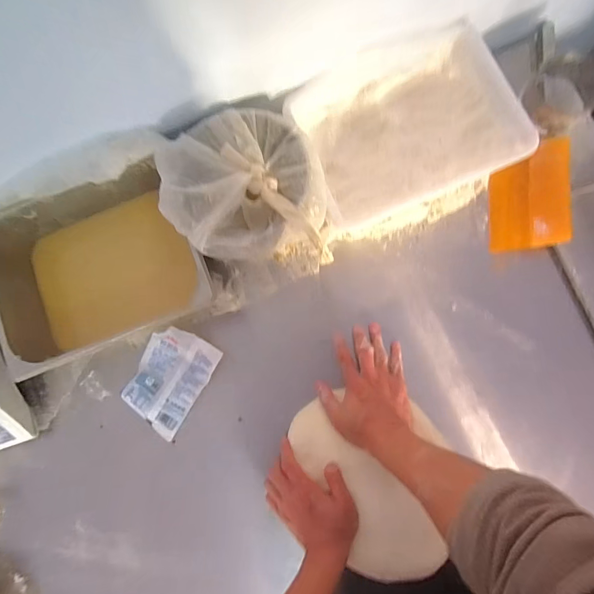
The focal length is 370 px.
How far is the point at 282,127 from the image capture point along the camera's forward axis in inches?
21.08

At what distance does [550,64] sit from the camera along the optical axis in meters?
0.592

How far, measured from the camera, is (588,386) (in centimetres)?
58.1

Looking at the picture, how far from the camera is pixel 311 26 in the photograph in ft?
2.128

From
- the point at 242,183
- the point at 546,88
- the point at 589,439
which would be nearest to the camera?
the point at 242,183

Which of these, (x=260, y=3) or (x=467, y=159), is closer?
(x=467, y=159)

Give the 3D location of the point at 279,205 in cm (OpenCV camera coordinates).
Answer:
(-2.5, -12.6, 51.1)

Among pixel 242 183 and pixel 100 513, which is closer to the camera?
pixel 242 183

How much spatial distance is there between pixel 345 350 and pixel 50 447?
20.95 inches

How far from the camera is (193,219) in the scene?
1.658 feet

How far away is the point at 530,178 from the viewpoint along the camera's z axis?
59.6 cm

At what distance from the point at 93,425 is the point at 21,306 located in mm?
231

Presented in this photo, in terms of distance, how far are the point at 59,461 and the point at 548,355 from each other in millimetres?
821

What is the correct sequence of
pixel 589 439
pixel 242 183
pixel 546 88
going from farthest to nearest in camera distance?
pixel 546 88 → pixel 589 439 → pixel 242 183

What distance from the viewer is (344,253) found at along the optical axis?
0.630 metres

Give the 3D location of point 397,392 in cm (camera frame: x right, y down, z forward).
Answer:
(14.9, 14.1, 55.1)

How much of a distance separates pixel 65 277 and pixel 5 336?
145 mm

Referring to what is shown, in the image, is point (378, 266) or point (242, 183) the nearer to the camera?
point (242, 183)

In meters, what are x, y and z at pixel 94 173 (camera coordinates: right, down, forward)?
(-0.291, -0.178, 0.536)

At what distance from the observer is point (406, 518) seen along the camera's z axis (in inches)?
20.18

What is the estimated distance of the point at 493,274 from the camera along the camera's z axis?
23.74 inches

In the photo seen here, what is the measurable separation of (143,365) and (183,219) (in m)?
0.264

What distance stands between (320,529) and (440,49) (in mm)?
741
